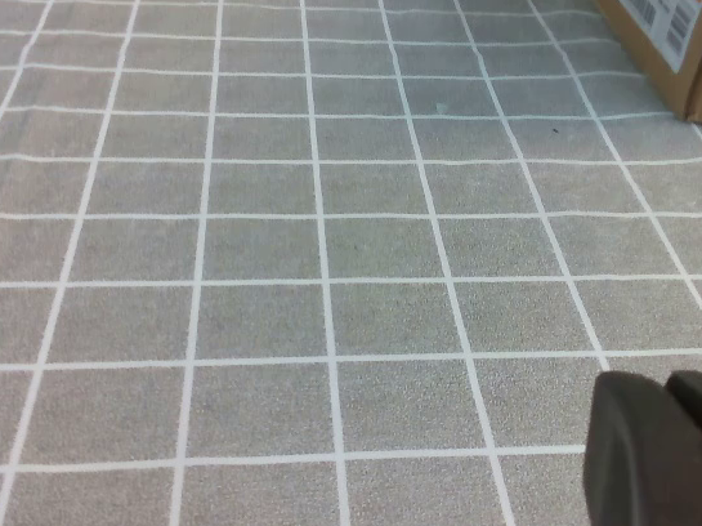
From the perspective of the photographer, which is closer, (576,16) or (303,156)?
(303,156)

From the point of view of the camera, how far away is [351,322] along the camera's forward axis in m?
0.288

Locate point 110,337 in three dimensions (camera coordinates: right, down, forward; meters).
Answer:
(-0.085, 0.026, 0.278)

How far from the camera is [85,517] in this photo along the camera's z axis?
0.745 feet

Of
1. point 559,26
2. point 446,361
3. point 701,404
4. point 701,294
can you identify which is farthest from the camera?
point 559,26

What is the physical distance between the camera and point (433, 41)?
0.455 m

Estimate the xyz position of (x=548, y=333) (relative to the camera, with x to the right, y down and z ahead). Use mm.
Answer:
(73, 26, 289)

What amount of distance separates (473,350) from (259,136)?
6.25 inches

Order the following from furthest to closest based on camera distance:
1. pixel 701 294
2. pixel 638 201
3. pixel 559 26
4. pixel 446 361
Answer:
1. pixel 559 26
2. pixel 638 201
3. pixel 701 294
4. pixel 446 361

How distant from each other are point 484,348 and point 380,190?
9.9 cm

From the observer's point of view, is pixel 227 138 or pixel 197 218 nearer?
pixel 197 218

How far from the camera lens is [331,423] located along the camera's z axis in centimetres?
25.4

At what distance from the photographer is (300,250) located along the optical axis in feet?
1.037

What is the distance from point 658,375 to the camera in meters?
0.276

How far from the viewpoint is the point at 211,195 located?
33.9 centimetres

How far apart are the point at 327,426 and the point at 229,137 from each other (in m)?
0.172

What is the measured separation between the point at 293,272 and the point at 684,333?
0.150m

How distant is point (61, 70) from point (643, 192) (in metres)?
0.295

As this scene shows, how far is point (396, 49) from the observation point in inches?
17.55

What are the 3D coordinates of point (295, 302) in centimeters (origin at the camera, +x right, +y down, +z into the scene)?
(-2.1, 1.5, 29.4)

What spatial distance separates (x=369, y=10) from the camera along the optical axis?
0.480 m

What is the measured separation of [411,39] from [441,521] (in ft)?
1.002
